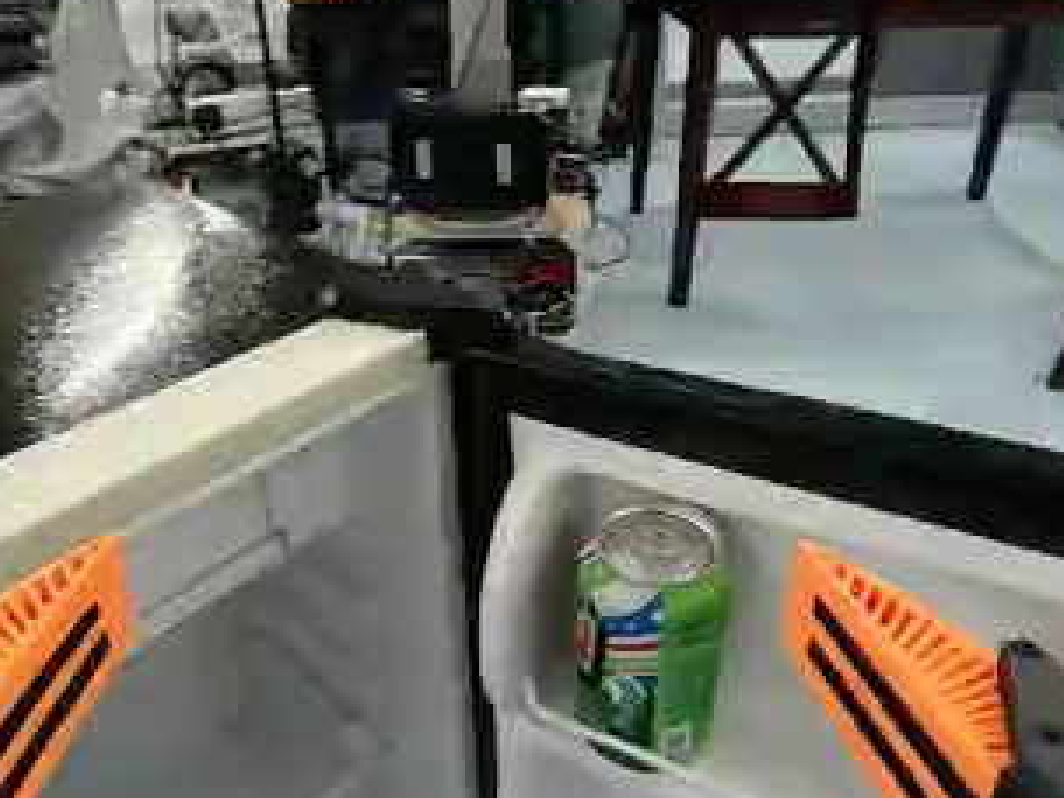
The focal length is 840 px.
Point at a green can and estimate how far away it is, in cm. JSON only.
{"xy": [649, 575], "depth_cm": 33.6}
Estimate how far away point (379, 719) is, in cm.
63.9
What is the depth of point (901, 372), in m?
1.887
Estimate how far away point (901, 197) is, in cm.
280.4
